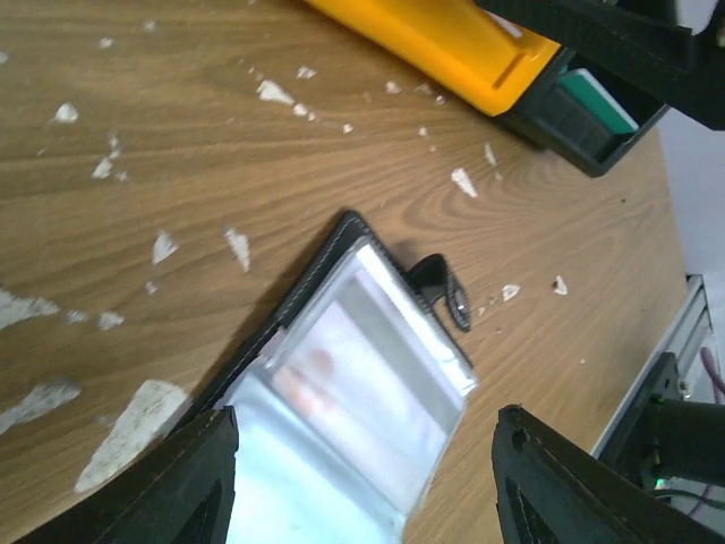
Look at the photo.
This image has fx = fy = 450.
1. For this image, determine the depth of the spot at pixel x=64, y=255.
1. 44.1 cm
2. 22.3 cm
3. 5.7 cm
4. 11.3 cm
4
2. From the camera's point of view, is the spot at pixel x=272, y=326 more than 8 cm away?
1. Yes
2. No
1
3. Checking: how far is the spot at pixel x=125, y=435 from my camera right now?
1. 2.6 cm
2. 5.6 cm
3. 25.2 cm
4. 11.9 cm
4
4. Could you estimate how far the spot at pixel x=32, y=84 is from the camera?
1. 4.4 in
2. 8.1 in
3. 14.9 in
1
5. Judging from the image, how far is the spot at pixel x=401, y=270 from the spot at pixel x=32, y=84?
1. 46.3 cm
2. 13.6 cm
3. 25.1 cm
2
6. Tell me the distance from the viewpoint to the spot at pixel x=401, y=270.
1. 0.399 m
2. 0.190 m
2
